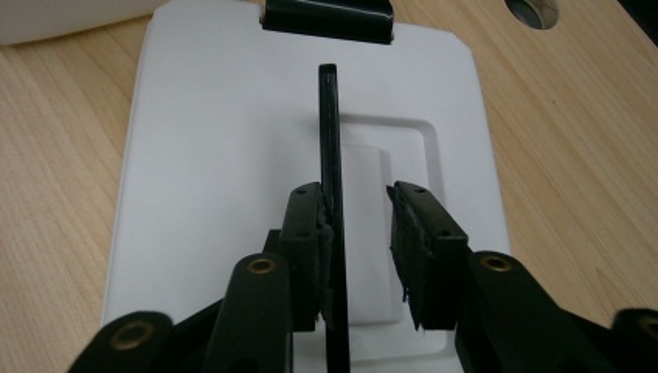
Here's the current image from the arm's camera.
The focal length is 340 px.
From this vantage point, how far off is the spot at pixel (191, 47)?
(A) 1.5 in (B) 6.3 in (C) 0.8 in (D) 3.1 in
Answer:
B
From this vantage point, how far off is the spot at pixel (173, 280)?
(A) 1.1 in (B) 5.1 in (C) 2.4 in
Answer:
B
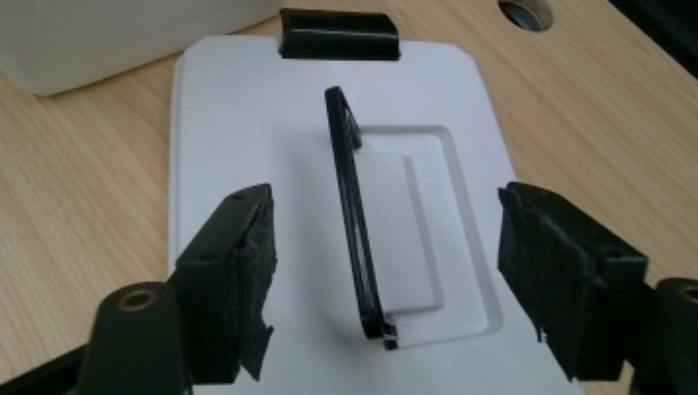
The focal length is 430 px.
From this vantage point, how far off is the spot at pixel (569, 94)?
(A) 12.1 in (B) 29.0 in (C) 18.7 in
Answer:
A
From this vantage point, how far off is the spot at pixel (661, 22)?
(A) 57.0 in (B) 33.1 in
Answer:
A
